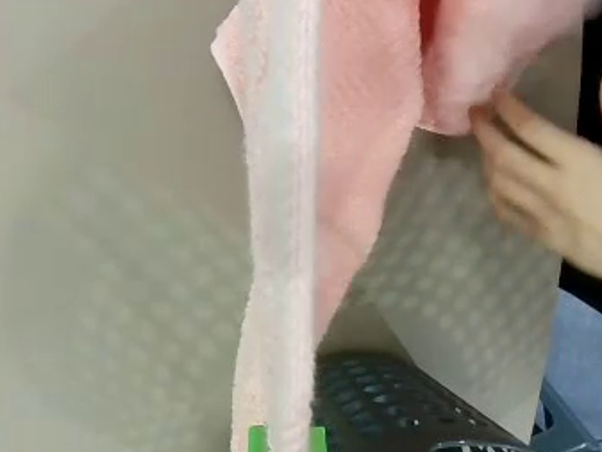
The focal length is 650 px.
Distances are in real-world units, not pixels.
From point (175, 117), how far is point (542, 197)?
260mm

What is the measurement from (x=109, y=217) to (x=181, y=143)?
75 mm

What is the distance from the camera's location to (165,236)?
0.47 meters

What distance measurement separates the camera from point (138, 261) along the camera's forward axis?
469 millimetres

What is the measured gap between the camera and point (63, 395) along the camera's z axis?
478 millimetres

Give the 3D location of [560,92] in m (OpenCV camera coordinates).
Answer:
(0.219, -0.116, 0.510)

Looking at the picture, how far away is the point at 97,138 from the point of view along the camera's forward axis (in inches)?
17.55

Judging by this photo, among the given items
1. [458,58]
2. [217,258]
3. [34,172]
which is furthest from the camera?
[217,258]

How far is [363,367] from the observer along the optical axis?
1.548 feet

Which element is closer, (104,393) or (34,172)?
(34,172)

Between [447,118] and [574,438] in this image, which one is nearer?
[447,118]

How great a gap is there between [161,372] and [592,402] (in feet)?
5.14

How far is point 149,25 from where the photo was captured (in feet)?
1.43

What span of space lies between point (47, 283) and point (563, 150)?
37.9 centimetres

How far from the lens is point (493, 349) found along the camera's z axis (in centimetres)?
54.4

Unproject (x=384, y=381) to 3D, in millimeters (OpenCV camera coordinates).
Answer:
(59, 107, 433)

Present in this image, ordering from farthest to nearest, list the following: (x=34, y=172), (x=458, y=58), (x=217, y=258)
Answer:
(x=217, y=258) > (x=34, y=172) > (x=458, y=58)

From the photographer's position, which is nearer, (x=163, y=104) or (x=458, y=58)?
(x=458, y=58)

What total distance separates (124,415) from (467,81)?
36.5 cm

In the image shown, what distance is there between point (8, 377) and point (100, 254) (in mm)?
130

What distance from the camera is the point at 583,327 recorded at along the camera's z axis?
160.3 cm

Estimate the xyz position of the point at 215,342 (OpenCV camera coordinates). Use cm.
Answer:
(-6.7, 9.0, 49.2)

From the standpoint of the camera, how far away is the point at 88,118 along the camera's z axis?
1.449ft
